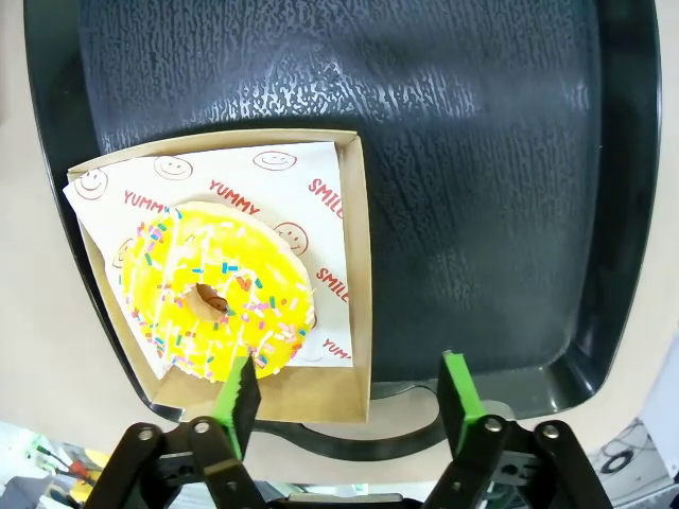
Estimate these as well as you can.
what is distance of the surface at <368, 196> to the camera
17.2 cm.
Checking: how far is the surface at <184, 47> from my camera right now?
14.4 cm.
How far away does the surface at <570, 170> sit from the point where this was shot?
15.9 cm.
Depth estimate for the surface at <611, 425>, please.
24.4 cm.
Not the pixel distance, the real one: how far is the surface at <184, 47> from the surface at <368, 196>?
11.0 cm.
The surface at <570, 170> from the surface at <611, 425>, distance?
23.0 cm.
